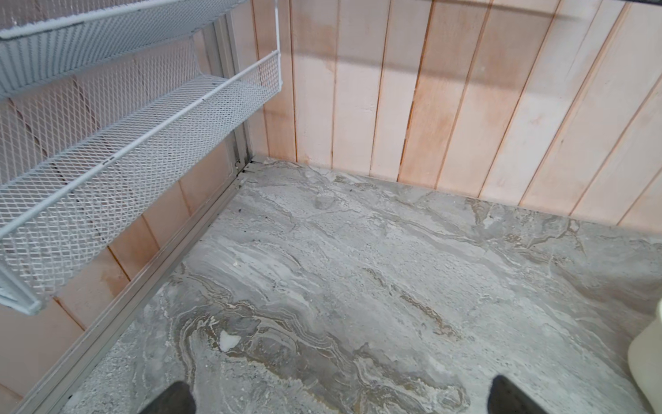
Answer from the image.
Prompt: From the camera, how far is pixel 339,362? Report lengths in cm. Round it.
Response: 27

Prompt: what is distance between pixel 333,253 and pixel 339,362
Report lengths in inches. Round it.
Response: 5

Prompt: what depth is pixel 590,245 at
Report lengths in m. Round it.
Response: 0.38

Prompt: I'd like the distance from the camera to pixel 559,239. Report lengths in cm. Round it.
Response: 39

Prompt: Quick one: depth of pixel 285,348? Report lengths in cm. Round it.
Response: 28

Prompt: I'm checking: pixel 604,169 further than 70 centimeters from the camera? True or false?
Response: false

